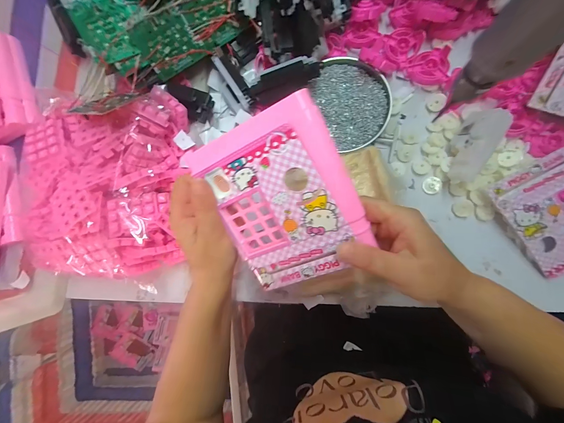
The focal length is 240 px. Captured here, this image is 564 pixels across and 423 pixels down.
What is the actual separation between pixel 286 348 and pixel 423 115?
419mm

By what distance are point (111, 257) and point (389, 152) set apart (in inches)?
15.87

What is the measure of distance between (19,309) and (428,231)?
1.775ft

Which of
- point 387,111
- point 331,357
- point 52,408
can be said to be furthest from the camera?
point 52,408

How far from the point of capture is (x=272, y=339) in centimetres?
43.5

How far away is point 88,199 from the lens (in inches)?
11.52

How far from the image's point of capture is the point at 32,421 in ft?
2.685

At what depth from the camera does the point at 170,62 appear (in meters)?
0.343

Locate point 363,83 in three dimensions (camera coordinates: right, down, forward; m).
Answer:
(0.117, -0.183, 0.350)

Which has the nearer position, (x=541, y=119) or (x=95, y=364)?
(x=541, y=119)

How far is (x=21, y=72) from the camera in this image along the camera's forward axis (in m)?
0.404

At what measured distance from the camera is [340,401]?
0.720 feet

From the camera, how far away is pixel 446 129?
342mm

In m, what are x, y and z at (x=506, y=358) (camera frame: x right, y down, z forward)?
(0.221, 0.145, 0.241)

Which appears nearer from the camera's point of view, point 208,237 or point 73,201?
point 208,237

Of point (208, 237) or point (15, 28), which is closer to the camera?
point (208, 237)

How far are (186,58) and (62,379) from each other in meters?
1.243

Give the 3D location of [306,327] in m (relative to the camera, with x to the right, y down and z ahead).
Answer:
(0.043, 0.196, 0.413)

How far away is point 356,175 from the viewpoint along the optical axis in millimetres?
332

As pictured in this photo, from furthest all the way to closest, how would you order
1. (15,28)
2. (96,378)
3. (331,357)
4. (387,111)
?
(96,378), (15,28), (331,357), (387,111)

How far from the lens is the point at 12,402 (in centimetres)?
78.6

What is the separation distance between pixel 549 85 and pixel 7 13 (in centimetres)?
84.1

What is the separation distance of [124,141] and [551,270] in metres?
0.567
